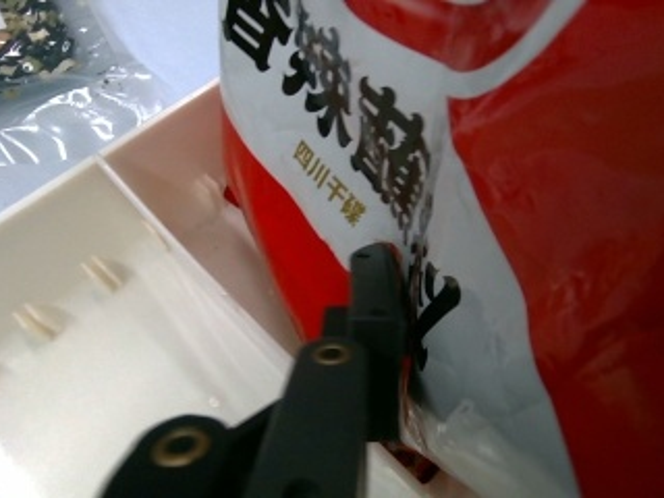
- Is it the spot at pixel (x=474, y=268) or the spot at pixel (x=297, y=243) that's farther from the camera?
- the spot at pixel (x=297, y=243)
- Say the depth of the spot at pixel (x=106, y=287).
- 170mm
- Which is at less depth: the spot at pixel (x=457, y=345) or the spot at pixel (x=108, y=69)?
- the spot at pixel (x=457, y=345)
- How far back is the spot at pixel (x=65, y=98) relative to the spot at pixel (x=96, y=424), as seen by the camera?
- 47mm
